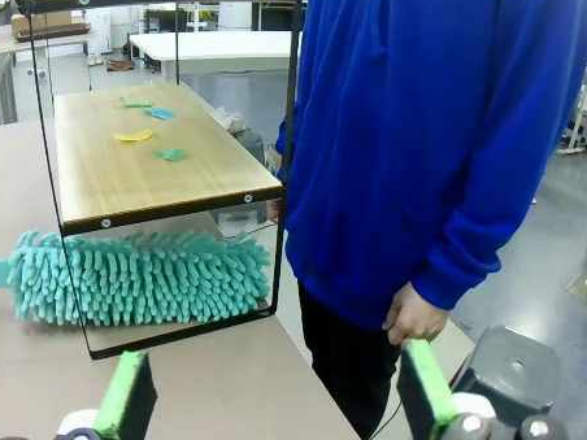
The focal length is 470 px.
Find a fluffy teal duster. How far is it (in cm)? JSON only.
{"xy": [146, 277], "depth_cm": 47.5}
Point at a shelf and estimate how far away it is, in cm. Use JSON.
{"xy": [107, 178], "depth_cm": 43.2}
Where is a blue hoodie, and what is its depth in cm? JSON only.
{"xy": [438, 95], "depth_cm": 44.0}
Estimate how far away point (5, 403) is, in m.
0.383
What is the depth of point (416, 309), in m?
0.536
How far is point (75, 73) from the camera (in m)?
4.490
